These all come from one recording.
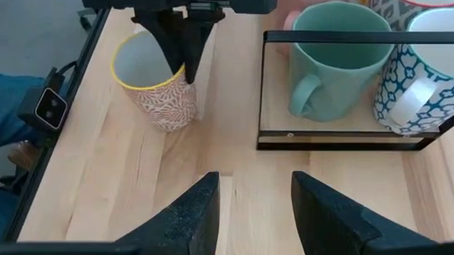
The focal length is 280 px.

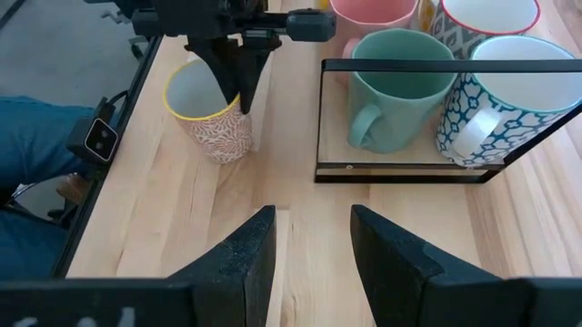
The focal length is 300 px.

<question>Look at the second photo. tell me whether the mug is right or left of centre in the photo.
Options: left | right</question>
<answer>right</answer>
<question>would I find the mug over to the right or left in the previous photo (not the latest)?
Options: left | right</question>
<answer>right</answer>
